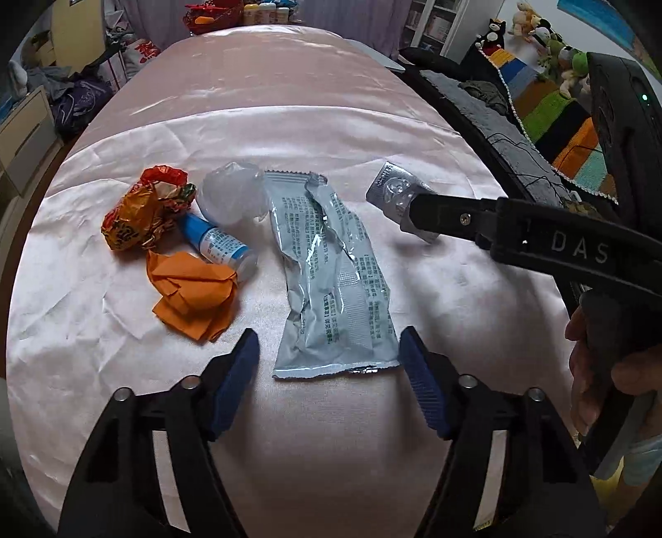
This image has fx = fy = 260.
<question>What is the Euclidean distance between pixel (435,219) and pixel (291,365)? Answer in inches. Number only.</question>
<answer>3.9</answer>
<question>I need to know which of pixel (306,391) and pixel (420,169) is farther from the camera.</question>
<answer>pixel (420,169)</answer>
<question>What's the camera's distance to pixel (120,253)? Answer in inches. Number only.</question>
<answer>5.0</answer>
<question>whats closer to the camera pixel (435,219) or pixel (153,106)</question>
<answer>pixel (435,219)</answer>
<question>depth check: pixel (291,365) beyond pixel (504,282)? Reply YES or NO.</question>
<answer>NO.</answer>
